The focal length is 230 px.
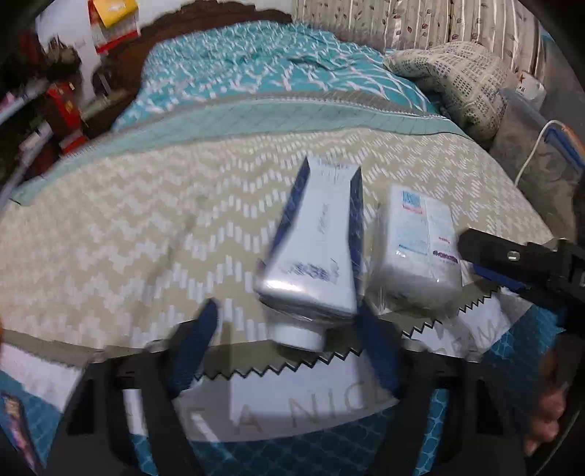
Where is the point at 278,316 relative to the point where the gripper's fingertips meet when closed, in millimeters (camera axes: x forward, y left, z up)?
(-23, 4, 0)

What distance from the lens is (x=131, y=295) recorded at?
13.9cm

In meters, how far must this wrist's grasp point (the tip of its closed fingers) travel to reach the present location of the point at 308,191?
0.07

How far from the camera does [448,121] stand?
1.198 ft

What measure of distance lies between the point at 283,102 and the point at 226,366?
0.38 metres

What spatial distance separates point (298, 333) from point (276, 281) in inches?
1.19

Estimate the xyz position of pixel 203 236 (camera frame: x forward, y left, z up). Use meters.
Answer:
(0.177, 0.069, 0.008)

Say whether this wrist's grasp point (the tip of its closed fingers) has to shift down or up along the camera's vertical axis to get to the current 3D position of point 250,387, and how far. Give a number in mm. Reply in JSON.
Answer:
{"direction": "down", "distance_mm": 48}

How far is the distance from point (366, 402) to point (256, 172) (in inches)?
8.98

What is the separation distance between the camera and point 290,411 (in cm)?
10.3

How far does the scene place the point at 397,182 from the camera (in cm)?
23.0

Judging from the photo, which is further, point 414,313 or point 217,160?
point 217,160

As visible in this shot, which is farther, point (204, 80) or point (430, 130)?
point (204, 80)

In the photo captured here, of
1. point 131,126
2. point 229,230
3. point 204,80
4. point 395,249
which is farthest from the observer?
point 204,80

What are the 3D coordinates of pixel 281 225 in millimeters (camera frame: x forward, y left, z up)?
(127, 3, 11)

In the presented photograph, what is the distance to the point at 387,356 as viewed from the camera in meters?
0.07

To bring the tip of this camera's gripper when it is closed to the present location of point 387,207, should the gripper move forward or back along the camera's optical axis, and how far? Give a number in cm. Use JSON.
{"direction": "forward", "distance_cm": 2.0}

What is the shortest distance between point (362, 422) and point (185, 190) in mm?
252

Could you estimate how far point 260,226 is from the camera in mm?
185

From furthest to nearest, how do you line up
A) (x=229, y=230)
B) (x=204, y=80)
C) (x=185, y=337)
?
(x=204, y=80)
(x=229, y=230)
(x=185, y=337)

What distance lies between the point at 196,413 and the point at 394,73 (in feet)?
3.08

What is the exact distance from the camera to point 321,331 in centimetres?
10.7

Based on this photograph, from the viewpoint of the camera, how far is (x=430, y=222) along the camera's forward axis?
0.473 feet

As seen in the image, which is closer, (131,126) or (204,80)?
(131,126)

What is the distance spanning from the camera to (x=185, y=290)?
14.7 cm

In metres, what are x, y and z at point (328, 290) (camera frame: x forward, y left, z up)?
(0.096, -0.018, -0.019)

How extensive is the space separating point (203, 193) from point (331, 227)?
0.485 ft
